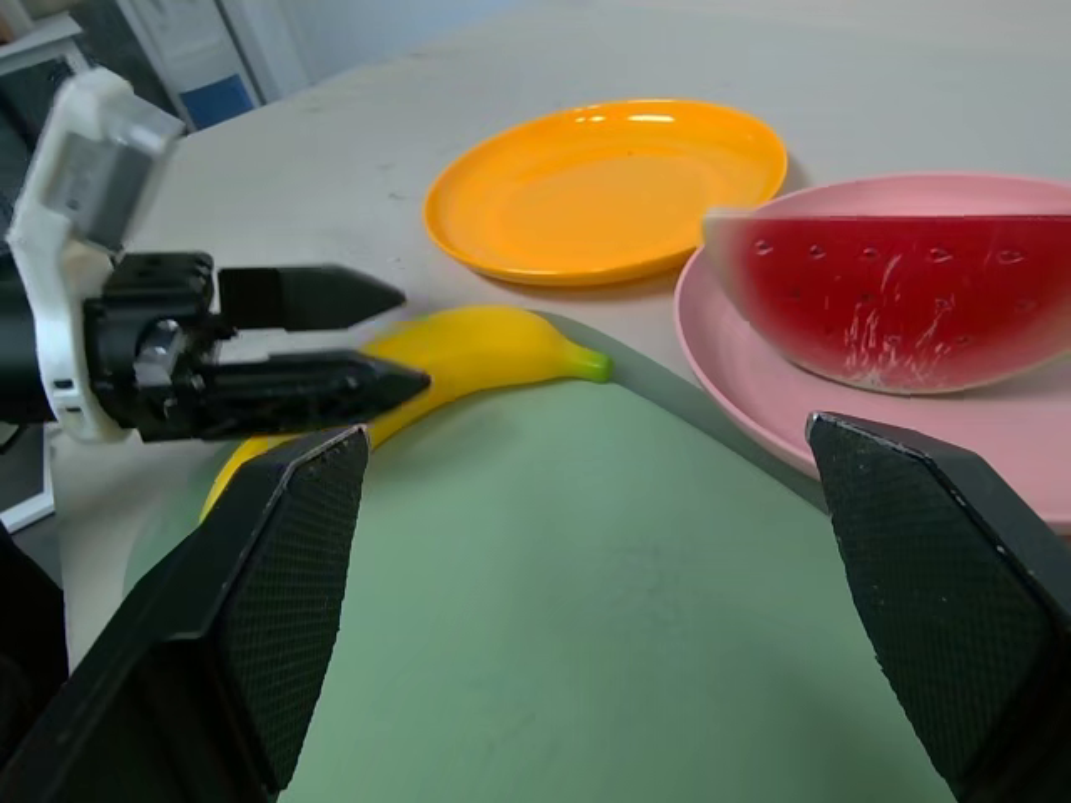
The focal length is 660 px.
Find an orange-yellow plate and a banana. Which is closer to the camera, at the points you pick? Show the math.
Orange-yellow plate: pixel (596, 193), depth ≈ 40.1 cm
Banana: pixel (474, 350), depth ≈ 27.7 cm
Comparison: 27.7 < 40.1
Answer: banana
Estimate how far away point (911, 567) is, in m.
0.076
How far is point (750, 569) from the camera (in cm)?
20.3
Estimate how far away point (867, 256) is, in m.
0.210
